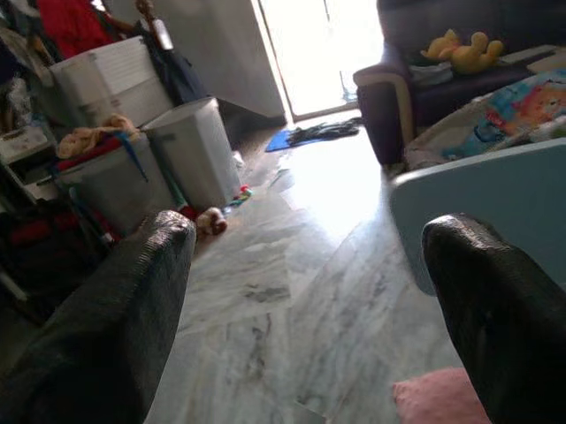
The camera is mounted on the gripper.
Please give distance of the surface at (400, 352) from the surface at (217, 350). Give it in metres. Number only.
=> 0.560
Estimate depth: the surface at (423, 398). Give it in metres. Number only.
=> 0.514
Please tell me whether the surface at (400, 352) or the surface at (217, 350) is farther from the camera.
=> surface at (217, 350)
